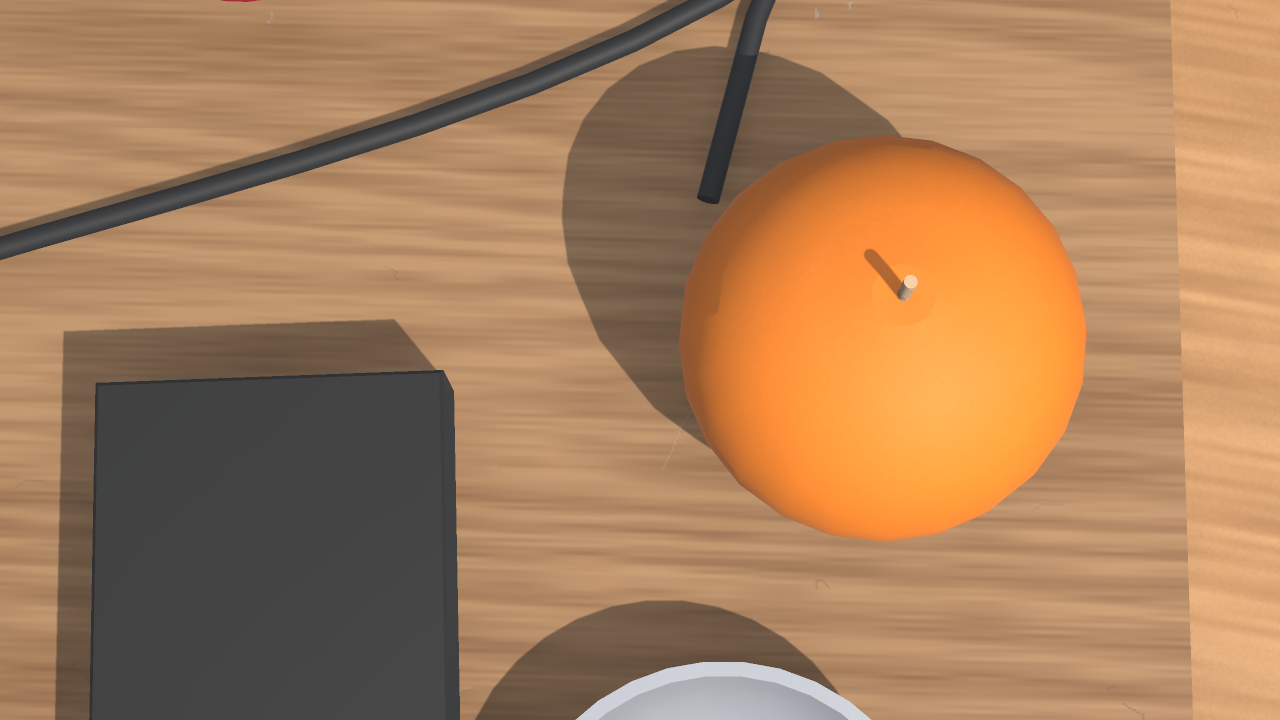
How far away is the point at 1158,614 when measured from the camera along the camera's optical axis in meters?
0.435

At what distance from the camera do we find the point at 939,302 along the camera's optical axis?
0.371 metres

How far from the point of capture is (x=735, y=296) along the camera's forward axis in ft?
1.257

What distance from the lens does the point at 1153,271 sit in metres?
0.450

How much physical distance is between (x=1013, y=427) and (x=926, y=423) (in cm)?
1.9

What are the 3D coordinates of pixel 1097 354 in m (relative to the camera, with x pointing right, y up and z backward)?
(0.102, 0.001, -0.446)

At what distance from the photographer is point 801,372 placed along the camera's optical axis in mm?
374

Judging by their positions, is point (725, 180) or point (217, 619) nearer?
point (217, 619)

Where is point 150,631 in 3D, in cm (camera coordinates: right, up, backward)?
(-10.0, -5.6, -40.9)

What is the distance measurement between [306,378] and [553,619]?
75 mm

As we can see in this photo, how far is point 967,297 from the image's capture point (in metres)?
0.372

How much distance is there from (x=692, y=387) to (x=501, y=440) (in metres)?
0.062

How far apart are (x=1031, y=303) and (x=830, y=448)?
0.047 m

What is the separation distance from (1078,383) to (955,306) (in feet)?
0.128

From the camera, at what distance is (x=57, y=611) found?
0.436 metres

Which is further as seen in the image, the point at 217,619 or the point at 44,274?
the point at 44,274

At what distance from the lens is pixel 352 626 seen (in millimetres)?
409

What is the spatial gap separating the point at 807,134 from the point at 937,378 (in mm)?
104

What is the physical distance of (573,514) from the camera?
0.439m

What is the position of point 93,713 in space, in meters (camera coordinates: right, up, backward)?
(-0.111, -0.072, -0.406)
